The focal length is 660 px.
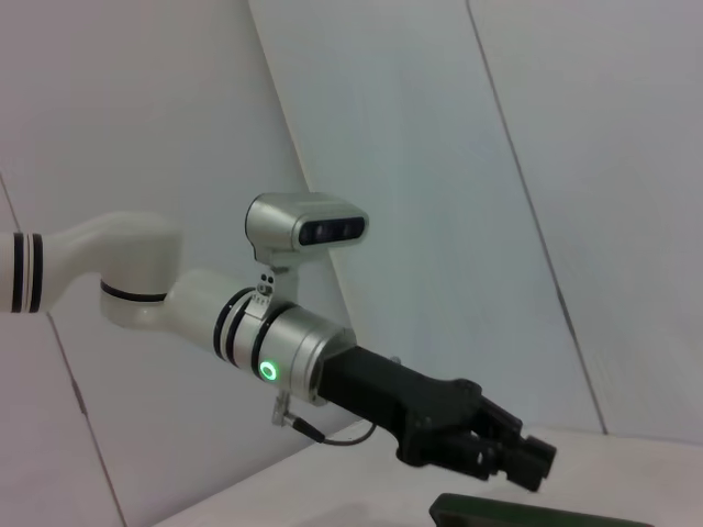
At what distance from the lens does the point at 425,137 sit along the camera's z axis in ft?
2.605

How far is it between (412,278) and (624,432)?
0.322 metres

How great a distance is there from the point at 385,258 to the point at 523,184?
0.267m

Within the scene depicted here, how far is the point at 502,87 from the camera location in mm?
686

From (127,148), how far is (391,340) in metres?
0.441

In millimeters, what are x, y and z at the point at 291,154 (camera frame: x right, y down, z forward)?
(-100, -166, 993)

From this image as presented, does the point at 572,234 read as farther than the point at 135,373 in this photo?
No

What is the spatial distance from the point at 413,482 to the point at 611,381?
0.225 metres

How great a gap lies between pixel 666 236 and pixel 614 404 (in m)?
0.180

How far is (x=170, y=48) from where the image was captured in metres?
0.910

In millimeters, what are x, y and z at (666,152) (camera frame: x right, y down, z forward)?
(259, -96, 567)

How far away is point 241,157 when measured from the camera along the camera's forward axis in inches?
37.59

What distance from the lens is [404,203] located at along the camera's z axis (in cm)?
85.1

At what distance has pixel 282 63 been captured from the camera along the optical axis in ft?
3.269

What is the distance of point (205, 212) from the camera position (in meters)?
0.925

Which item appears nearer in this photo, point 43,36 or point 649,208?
point 649,208

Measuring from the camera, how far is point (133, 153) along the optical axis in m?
0.882

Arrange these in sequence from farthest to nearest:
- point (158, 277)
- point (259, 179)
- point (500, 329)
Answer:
point (259, 179)
point (500, 329)
point (158, 277)

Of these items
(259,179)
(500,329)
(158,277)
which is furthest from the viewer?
(259,179)

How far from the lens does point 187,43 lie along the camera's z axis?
3.024 ft

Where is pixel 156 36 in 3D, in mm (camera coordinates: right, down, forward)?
(-272, -307, 901)

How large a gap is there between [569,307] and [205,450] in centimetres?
52.0

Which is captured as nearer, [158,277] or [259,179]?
[158,277]
